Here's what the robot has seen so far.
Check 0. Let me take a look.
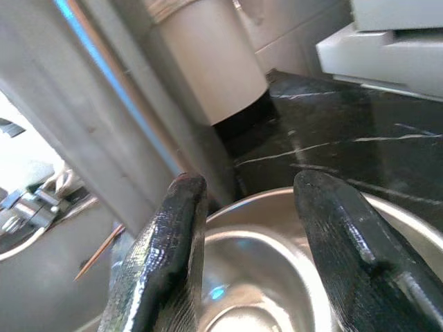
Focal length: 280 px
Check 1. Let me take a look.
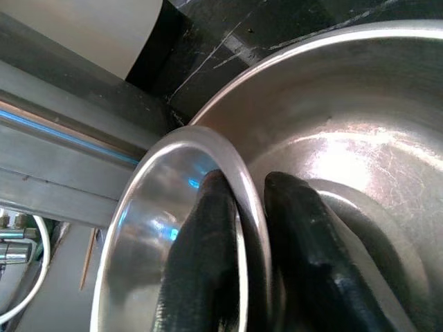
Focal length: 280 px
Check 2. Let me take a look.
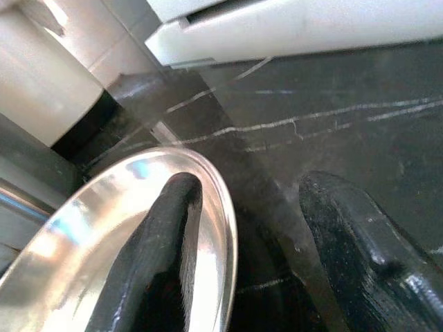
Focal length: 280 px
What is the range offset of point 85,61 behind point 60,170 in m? 0.223 meters
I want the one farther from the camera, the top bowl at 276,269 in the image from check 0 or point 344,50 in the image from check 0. point 344,50 in the image from check 0
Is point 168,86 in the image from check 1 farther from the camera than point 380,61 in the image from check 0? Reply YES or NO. NO
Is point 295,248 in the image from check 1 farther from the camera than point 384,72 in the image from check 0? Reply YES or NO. NO
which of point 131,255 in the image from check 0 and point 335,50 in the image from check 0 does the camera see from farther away point 335,50 in the image from check 0
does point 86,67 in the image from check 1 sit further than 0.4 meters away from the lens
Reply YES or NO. NO
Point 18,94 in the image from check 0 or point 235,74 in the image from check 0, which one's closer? point 18,94 in the image from check 0
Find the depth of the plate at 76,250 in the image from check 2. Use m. 0.217 meters
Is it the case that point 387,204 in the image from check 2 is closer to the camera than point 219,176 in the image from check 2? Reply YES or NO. YES
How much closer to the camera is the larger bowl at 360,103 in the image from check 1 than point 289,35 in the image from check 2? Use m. 0.176 meters
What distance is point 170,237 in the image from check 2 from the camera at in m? 0.064 meters
